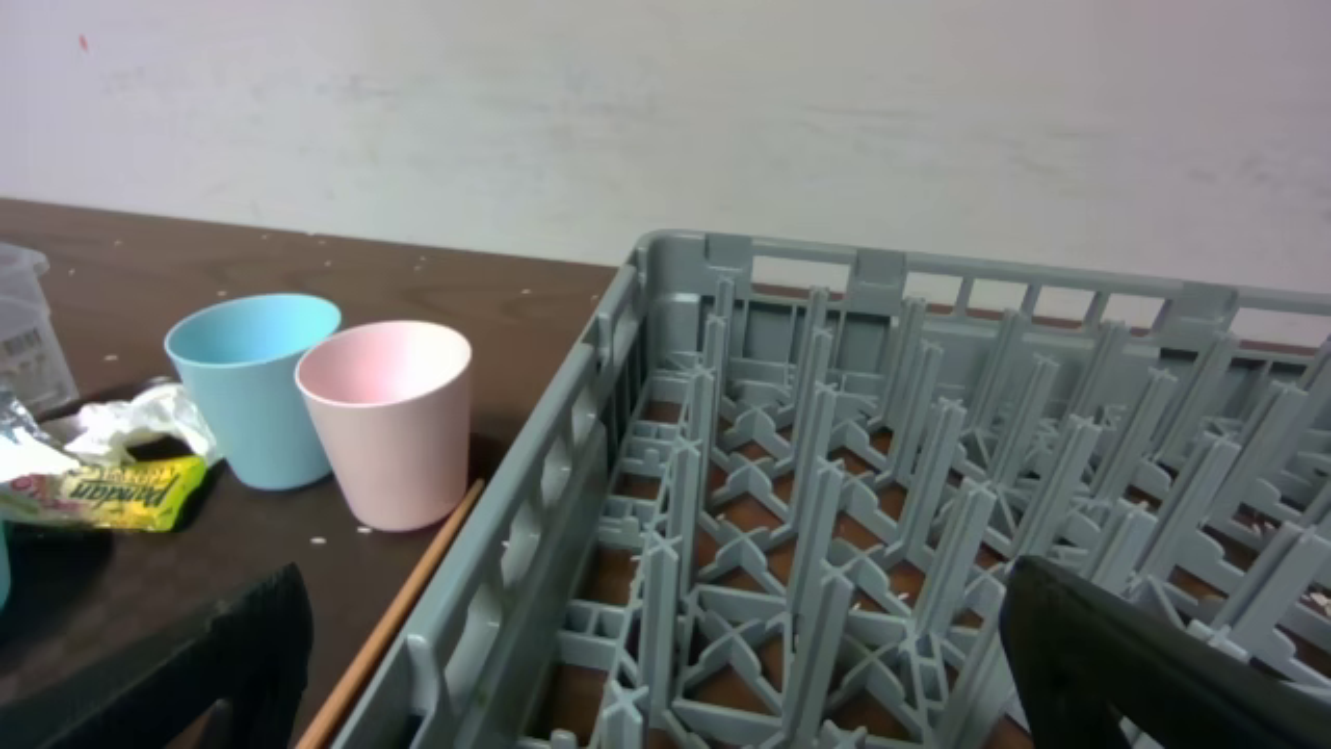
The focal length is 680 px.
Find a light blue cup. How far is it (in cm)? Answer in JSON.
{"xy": [238, 344], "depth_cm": 34.7}
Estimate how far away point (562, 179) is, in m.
0.604
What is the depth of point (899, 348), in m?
0.425
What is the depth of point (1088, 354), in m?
0.416
